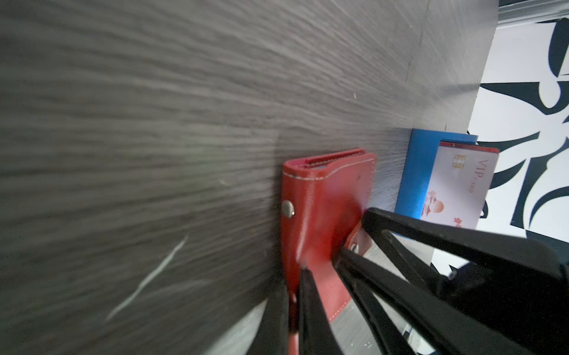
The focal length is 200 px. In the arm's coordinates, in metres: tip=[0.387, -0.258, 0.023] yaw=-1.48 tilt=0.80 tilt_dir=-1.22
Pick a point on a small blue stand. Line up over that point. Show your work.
Small blue stand: pixel (412, 172)
Spot straight below the gripper: (280, 279)
Error right in the image ≈ 0.167 m
Error up in the image ≈ 0.022 m
Image right, in the arm's axes = (cos(yaw), sin(yaw)) = (cos(-1.48), sin(-1.48)) = (0.091, -0.996)
Image up, in the arm's axes = (-sin(yaw), cos(yaw)) = (0.996, 0.091)
Move = error right × image right + error up × image up = 0.167 × (0.091, -0.996) + 0.022 × (0.996, 0.091) = (0.037, -0.164) m
New position = tip + move = (0.387, -0.258) + (0.037, -0.164) = (0.424, -0.422) m
Distance to move = √(0.037² + (-0.164)²) = 0.168 m
Lined up already (within 0.02 m)? 0.168 ≥ 0.02, so no
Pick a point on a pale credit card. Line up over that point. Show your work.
Pale credit card: pixel (456, 187)
Spot straight below the gripper: (280, 279)
Error right in the image ≈ 0.187 m
Error up in the image ≈ 0.009 m
Image right, in the arm's axes = (cos(yaw), sin(yaw)) = (cos(-1.48), sin(-1.48)) = (0.091, -0.996)
Image up, in the arm's axes = (-sin(yaw), cos(yaw)) = (0.996, 0.091)
Move = error right × image right + error up × image up = 0.187 × (0.091, -0.996) + 0.009 × (0.996, 0.091) = (0.026, -0.185) m
New position = tip + move = (0.387, -0.258) + (0.026, -0.185) = (0.413, -0.443) m
Distance to move = √(0.026² + (-0.185)²) = 0.187 m
Lined up already (within 0.02 m)? 0.187 ≥ 0.02, so no
